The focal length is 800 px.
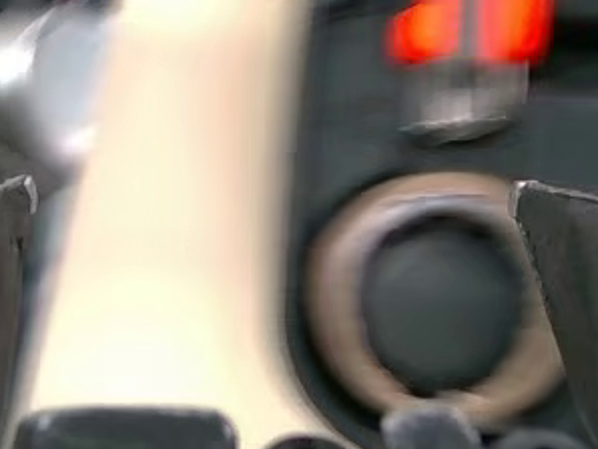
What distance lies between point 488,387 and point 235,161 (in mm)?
96

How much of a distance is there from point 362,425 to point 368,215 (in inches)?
1.81

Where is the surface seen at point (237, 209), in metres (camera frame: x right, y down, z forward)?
(-0.017, -0.005, 0.220)

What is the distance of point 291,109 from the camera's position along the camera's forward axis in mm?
195

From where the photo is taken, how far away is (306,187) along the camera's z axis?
188 millimetres

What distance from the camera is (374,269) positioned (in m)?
0.18

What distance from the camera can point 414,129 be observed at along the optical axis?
0.19 metres

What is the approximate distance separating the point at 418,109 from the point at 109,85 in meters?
0.10

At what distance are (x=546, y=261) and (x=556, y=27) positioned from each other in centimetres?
11.1

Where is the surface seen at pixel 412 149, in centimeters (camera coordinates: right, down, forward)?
(2.6, -1.8, 18.9)

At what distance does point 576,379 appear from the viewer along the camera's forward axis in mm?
95

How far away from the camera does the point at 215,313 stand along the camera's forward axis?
209 millimetres

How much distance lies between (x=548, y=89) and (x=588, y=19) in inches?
0.78

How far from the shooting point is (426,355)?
0.17 metres

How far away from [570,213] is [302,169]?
101 millimetres

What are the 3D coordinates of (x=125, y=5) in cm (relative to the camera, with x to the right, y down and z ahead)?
(-5.7, -7.3, 25.3)

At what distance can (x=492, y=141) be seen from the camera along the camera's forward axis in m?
0.19

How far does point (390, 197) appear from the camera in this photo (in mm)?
184
